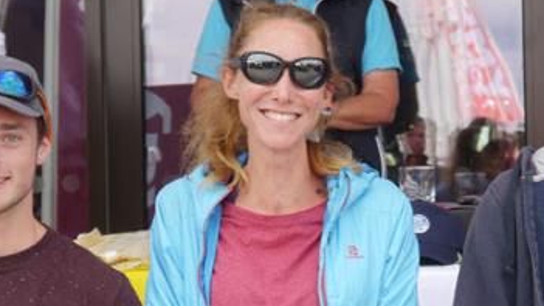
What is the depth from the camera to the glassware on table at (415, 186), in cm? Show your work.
Opposite edges: (399, 183), (436, 183)
Real size across the line of sight ≈ 13.1 cm
Size in the image = 436 − 399 = 37 px
Focal length ≈ 1350 px
Distance from the camera = focal length × real size / size in the image = 1350 × 13.1 / 37 = 478.0 cm
